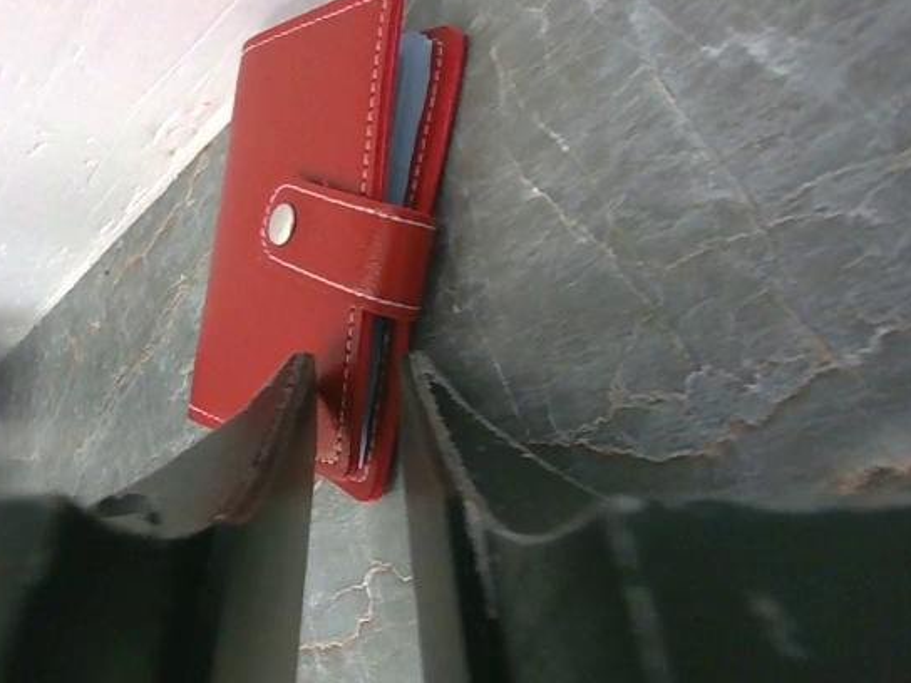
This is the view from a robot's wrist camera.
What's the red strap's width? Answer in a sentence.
The true width of the red strap is 0.021m.

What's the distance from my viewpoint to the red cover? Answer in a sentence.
The depth of the red cover is 0.166m.

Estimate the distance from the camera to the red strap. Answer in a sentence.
Seen from the camera, the red strap lies at a depth of 0.151m.

